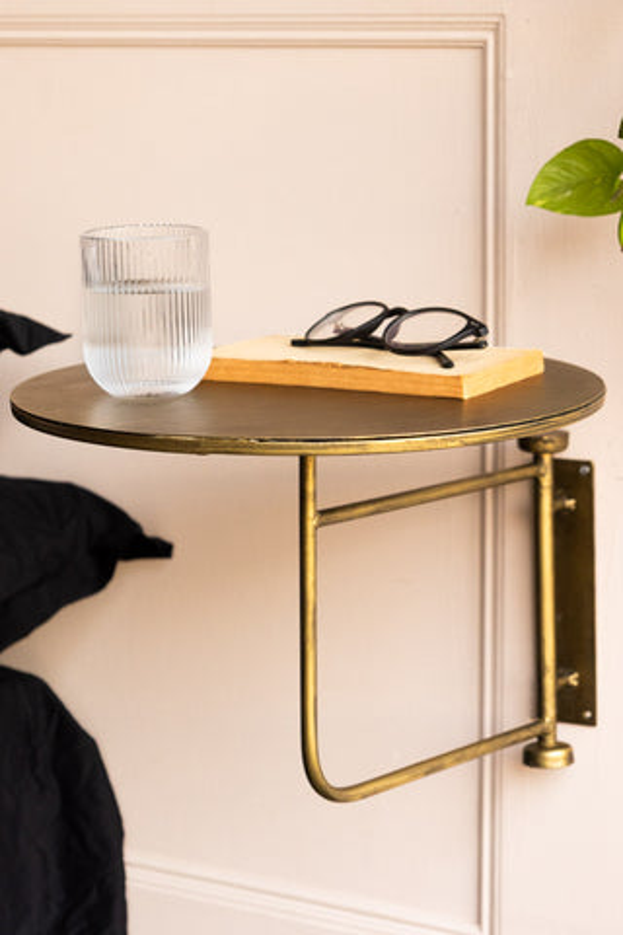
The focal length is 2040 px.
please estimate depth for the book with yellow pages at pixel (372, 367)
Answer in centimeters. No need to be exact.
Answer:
104 centimeters
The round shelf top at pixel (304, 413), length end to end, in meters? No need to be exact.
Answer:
0.28 meters
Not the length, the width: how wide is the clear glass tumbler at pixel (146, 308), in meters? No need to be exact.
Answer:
0.06 meters
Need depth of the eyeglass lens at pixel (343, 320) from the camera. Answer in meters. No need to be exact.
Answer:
1.24 meters
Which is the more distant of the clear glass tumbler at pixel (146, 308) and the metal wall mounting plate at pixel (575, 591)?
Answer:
the metal wall mounting plate
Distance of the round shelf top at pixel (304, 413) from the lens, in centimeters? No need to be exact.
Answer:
100 centimeters
